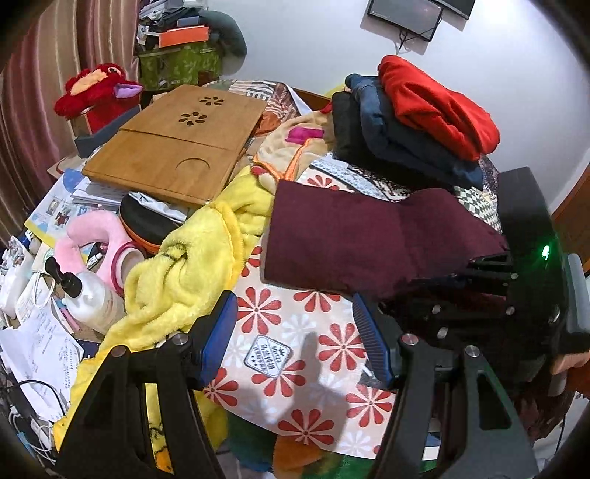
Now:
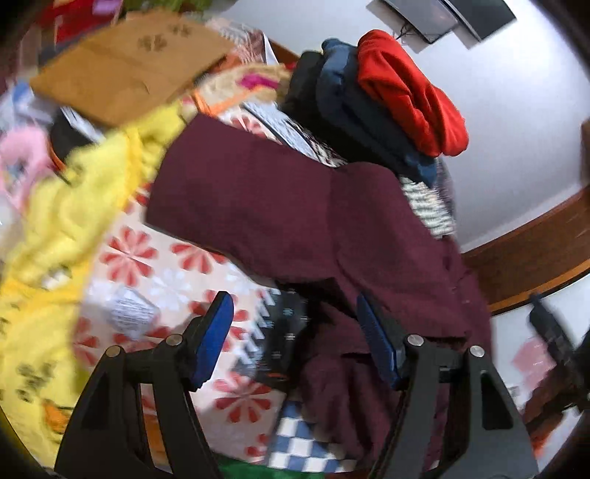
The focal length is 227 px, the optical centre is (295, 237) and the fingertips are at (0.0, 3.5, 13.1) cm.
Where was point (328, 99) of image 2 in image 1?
[376, 140]
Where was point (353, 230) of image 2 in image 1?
[430, 250]
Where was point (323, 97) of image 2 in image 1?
[371, 138]
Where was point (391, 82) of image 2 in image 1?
[423, 109]
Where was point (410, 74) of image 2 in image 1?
[435, 96]
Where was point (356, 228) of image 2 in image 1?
[431, 247]
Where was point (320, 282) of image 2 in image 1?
[414, 298]
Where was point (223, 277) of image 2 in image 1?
[341, 311]
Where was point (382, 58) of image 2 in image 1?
[408, 90]
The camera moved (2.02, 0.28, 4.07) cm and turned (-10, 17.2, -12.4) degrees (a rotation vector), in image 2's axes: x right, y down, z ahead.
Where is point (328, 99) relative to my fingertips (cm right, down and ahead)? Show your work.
Match in image 1: (376, 140)
Lens distortion: too large to triangulate
Estimated depth ≈ 24.9 cm
Right of the camera ≈ 4.2 cm
Down from the camera ≈ -17.6 cm
Offset = (right, down, depth) − fingertips = (4.2, -17.6, 24.9) − (0.0, 3.5, 13.1) = (4.2, -21.1, 11.8) cm
Is that point where the fingertips would close? no
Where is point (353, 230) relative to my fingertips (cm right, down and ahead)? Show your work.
Match in image 1: (430, 250)
Lens distortion: too large to triangulate
Estimated depth ≈ 20.2 cm
Right of the camera = (x − centre x) × depth / focal length = (353 − 295) × 20.2 / 227 = 5.2 cm
Down from the camera = (y − centre y) × depth / focal length = (230 − 237) × 20.2 / 227 = -0.6 cm
Offset = (right, down, depth) − fingertips = (5.2, -0.6, 20.2) − (0.0, 3.5, 13.1) = (5.2, -4.1, 7.1) cm
Is that point where the fingertips would close? no
